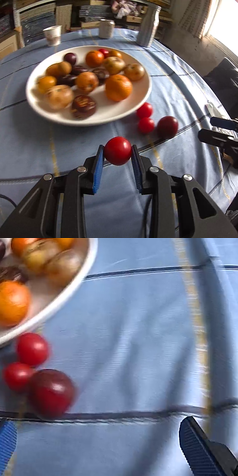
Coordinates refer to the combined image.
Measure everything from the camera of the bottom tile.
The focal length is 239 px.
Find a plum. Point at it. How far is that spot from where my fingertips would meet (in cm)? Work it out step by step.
Where the fingertips would meet: at (101, 422), depth: about 12.9 cm
Plum: at (51, 392), depth: about 16.6 cm
Ahead = object depth - fingertip depth = 16.6 - 12.9 = 3.7 cm
Right of the fingertips: about -3.5 cm
Down from the fingertips: about -1.1 cm
Straight-line distance = sqrt(ahead^2 + right^2 + down^2) = sqrt(3.7^2 + (-3.5)^2 + (-1.1)^2) = 5.2 cm
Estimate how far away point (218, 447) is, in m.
0.083
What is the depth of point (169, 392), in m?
0.178
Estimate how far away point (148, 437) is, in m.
0.164
